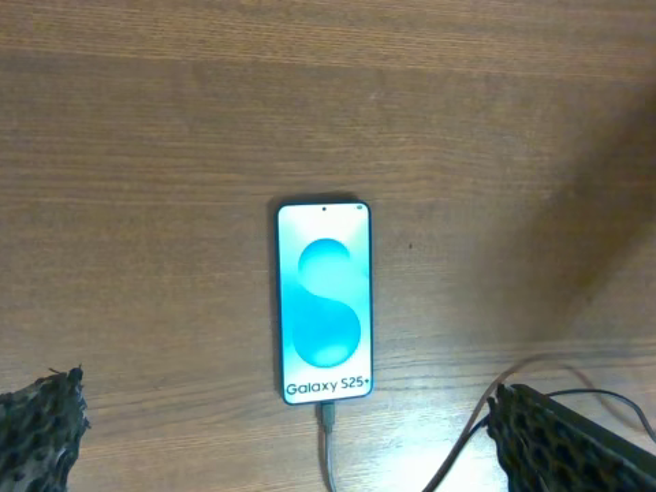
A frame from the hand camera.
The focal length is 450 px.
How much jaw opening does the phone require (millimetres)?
75

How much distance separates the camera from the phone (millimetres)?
341

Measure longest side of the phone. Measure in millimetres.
155

